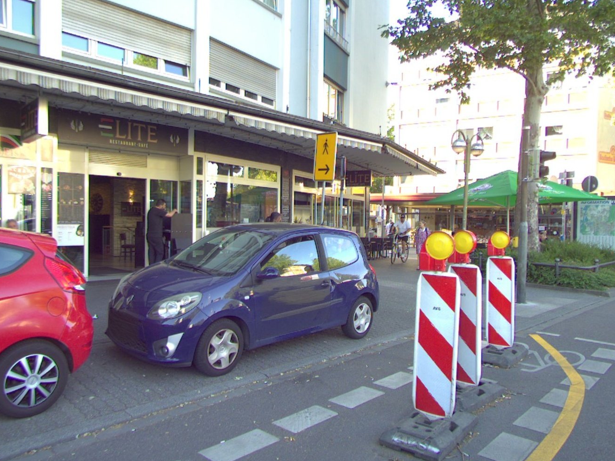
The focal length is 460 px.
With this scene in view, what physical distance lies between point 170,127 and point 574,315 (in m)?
8.78

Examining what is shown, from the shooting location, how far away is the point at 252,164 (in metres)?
12.8

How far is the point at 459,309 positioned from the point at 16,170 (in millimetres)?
8493

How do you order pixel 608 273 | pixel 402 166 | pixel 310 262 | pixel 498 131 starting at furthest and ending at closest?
pixel 498 131, pixel 402 166, pixel 608 273, pixel 310 262

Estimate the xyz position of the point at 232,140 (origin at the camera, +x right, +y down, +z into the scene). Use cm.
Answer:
(-202, -228, 1213)

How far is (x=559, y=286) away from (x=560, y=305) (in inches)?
108

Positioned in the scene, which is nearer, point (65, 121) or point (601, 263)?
point (65, 121)

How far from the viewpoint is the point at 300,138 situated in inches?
501

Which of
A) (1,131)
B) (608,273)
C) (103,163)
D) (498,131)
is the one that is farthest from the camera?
(498,131)

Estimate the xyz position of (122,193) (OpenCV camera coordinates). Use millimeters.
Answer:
(-6637, -1276, 16090)

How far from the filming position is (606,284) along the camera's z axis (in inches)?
443

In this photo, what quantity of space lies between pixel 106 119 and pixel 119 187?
23.5ft

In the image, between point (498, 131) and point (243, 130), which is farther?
point (498, 131)

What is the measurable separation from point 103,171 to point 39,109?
9.59ft

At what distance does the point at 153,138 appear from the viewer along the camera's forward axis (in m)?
10.2

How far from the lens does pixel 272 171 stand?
46.1ft

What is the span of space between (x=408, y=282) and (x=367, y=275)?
5537 millimetres

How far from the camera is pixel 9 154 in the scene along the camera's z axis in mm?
8092

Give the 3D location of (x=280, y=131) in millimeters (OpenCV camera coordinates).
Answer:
(-723, -2436, 11896)

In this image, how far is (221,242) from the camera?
5491 mm

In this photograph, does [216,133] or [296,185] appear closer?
[216,133]

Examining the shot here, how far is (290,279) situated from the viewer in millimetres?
5260

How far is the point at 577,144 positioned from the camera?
3132cm
